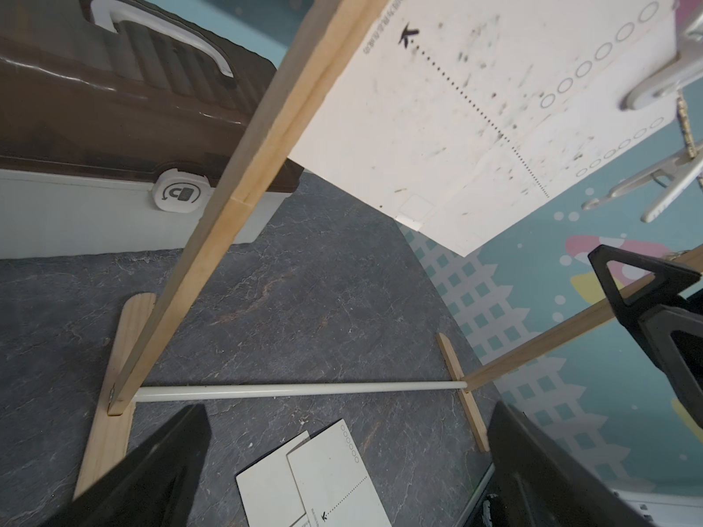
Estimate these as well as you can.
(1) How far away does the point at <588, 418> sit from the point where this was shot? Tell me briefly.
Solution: In camera coordinates, the point at <588, 418> has a depth of 25.9 in.
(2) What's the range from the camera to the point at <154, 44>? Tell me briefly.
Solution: The camera sees the point at <154, 44> at a depth of 10.8 in.
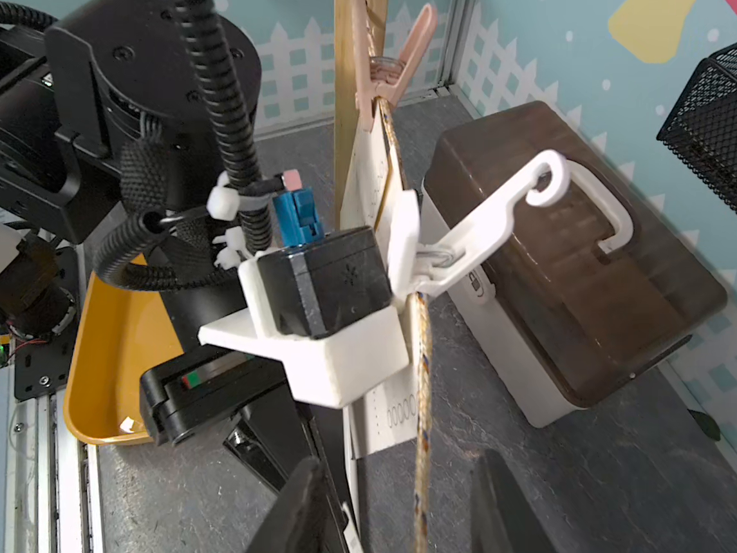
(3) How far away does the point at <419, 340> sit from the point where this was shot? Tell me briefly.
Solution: In camera coordinates, the point at <419, 340> has a depth of 5.6 in.
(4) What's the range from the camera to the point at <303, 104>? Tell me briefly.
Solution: The camera sees the point at <303, 104> at a depth of 34.2 in.
